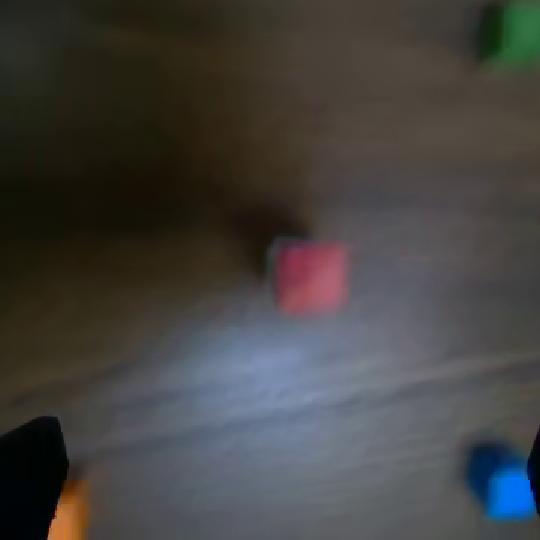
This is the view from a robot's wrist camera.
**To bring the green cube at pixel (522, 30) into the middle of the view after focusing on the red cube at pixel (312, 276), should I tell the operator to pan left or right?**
right

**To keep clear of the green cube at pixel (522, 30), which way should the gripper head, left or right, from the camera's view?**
left

